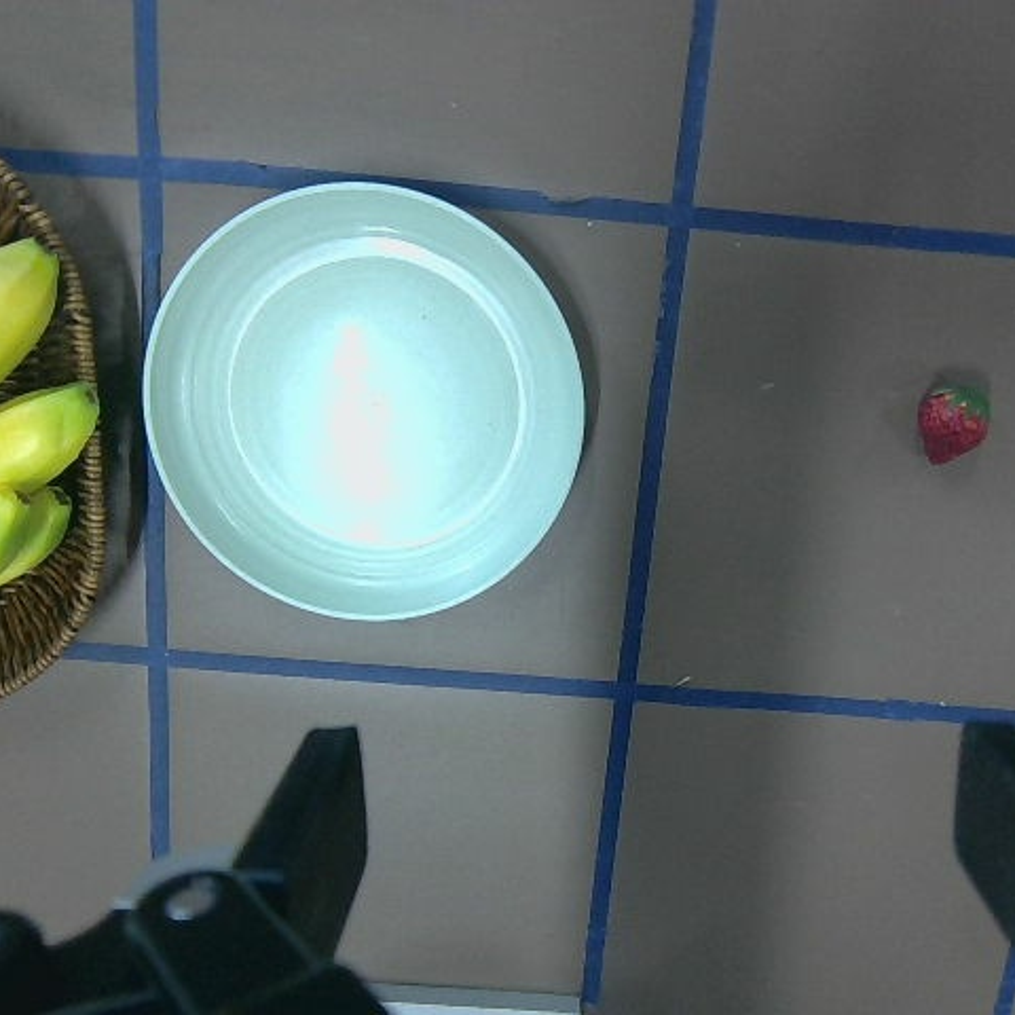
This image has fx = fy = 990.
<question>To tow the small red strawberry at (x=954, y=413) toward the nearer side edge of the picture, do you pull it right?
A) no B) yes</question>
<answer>B)</answer>
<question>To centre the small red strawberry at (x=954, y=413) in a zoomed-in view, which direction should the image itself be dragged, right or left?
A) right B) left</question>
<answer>B)</answer>
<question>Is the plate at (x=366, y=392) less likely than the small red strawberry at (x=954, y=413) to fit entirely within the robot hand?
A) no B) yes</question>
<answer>B)</answer>
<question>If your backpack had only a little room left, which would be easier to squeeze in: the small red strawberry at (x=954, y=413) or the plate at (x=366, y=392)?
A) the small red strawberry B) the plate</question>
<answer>A)</answer>
